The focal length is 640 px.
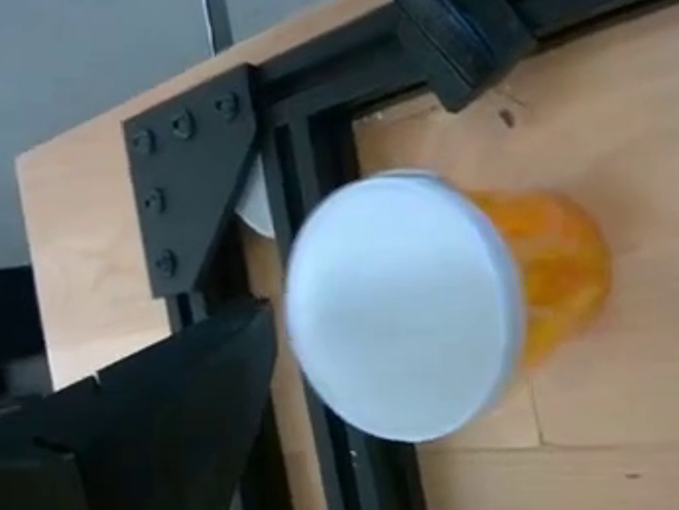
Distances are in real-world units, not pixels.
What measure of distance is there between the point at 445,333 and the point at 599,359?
69mm

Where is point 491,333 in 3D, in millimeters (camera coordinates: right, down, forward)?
(24, 12, 98)

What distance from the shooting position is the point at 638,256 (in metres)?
0.14

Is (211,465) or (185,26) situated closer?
(211,465)

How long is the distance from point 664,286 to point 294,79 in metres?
0.11

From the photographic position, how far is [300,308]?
0.402ft

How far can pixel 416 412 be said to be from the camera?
0.355 feet

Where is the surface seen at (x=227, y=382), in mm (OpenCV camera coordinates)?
(-15, 18, 95)

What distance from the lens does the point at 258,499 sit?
0.22m

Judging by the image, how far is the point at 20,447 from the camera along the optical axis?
0.07 meters

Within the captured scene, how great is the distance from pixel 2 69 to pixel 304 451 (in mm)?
2260

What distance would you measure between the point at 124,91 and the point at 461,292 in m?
1.78

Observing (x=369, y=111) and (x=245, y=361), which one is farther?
(x=369, y=111)

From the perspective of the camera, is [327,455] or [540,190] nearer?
[540,190]

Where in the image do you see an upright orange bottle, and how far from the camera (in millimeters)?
[548, 270], 118 millimeters

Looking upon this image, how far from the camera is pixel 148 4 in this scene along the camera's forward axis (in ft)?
5.39

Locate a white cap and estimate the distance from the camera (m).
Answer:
(404,302), 0.108 m

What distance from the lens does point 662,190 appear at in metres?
0.14

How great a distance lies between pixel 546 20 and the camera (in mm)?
132
